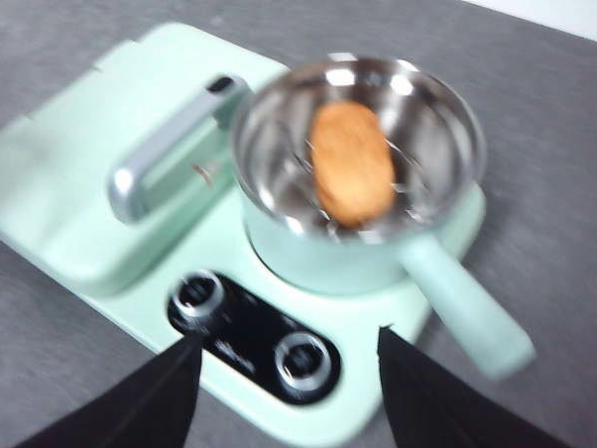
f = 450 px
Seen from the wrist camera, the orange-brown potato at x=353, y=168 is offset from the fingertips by 40 millimeters to the right.
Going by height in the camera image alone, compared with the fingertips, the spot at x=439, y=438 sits lower.
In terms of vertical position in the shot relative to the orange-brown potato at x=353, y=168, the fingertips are further down.
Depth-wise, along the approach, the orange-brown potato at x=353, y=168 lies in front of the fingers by 169 millimeters.
